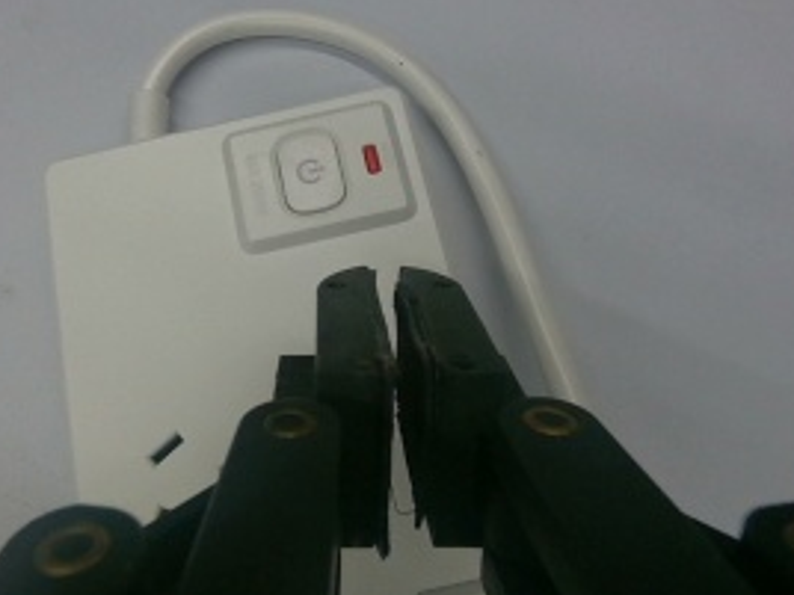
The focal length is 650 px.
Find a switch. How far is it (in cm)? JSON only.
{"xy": [309, 164], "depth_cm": 14.0}
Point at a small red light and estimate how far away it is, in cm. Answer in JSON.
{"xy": [368, 149], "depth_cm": 14.0}
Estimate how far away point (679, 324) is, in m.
0.152
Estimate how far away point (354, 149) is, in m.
0.140
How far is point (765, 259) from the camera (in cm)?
15.4
